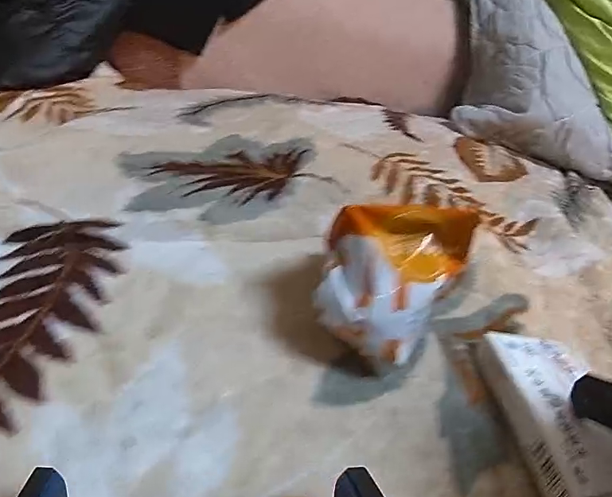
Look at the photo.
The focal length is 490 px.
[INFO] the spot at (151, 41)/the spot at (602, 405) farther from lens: spot at (151, 41)
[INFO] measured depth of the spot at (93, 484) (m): 0.124
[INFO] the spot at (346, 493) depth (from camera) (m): 0.102
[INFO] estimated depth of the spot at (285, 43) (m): 0.559
